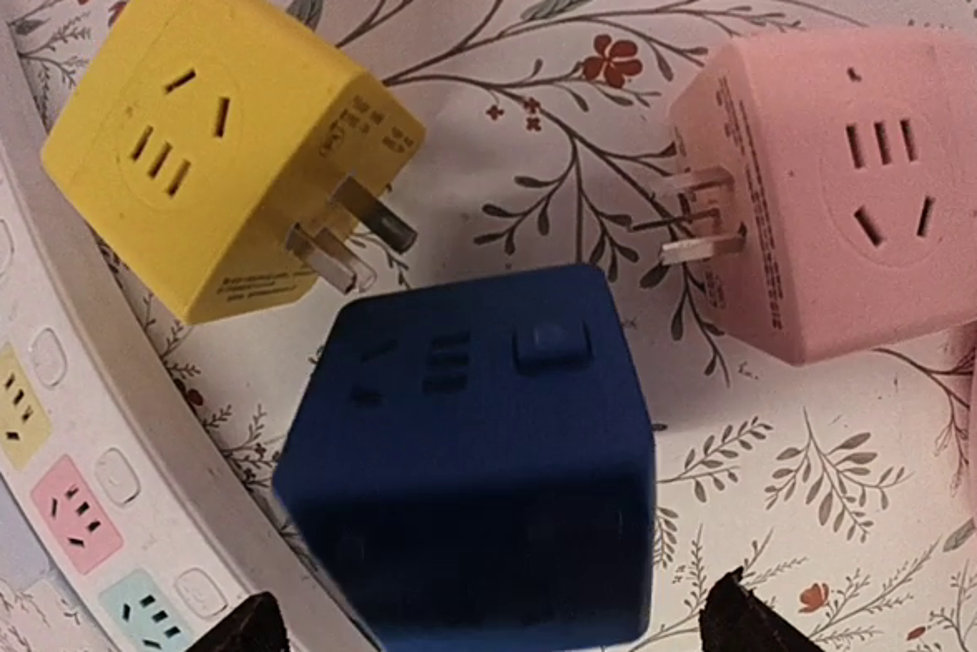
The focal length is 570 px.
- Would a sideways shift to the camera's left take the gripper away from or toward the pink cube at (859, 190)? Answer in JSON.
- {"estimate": "away from"}
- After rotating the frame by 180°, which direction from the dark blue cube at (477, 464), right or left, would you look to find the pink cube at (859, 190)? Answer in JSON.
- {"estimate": "left"}
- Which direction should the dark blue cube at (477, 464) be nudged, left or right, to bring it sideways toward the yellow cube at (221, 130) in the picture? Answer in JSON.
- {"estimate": "left"}
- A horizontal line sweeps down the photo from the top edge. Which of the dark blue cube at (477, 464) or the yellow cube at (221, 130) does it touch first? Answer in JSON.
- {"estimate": "the yellow cube"}
